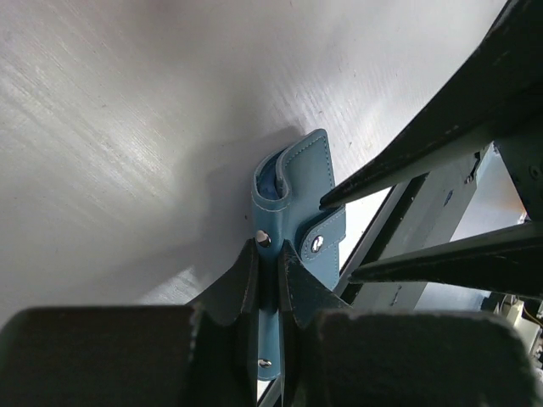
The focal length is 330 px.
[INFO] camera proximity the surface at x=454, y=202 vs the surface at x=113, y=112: surface at x=113, y=112
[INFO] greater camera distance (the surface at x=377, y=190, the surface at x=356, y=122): surface at x=356, y=122
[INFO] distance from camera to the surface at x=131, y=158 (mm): 110
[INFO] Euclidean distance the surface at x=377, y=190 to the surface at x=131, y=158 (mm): 94
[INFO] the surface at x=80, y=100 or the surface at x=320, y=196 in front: surface at x=80, y=100
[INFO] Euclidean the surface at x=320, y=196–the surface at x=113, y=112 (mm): 96
